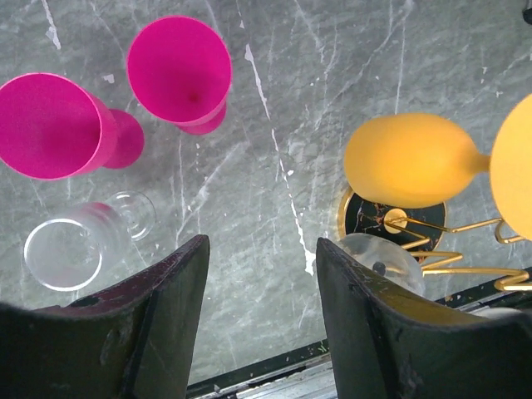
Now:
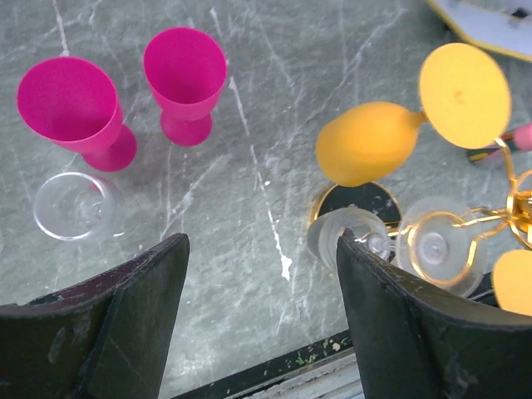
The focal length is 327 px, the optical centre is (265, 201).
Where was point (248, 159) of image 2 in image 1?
[269, 146]
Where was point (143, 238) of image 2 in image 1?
[159, 237]
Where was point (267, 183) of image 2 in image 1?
[290, 172]
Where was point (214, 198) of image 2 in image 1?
[232, 192]
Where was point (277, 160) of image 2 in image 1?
[301, 145]
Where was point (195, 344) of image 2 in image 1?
[218, 337]
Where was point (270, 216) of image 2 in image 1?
[293, 209]
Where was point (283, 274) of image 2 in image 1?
[306, 270]
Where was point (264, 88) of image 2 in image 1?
[287, 56]
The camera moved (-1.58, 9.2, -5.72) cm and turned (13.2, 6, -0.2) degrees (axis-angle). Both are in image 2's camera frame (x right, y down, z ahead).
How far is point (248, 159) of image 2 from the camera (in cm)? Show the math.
In image 1: (269, 146)
Lens distortion: small
With the camera's turn undone = (269, 146) rotated by (-13.2, -6, 0.2) degrees = (235, 222)
Parallax in y = 222 - 159 = 63 px
Pixels from centre = 222 - 201 = 21 px
Depth = (focal length × move down - pixels from centre × move ahead) / parallax = (327 × 9.2 - 21 × (-5.72)) / 63 = (3008.4 - (-120.12)) / 63 = 3128.52 / 63 = 49.7 cm
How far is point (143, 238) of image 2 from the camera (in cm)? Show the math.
In image 1: (159, 237)
Lens distortion: small
With the camera's turn undone = (159, 237) rotated by (-13.2, -6, 0.2) degrees = (112, 320)
Parallax in y = 320 - 238 = 82 px
Pixels from centre = 320 - 201 = 119 px
Depth = (focal length × move down - pixels from centre × move ahead) / parallax = (327 × 9.2 - 119 × (-5.72)) / 82 = (3008.4 - (-680.68)) / 82 = 3689.08 / 82 = 45.0 cm
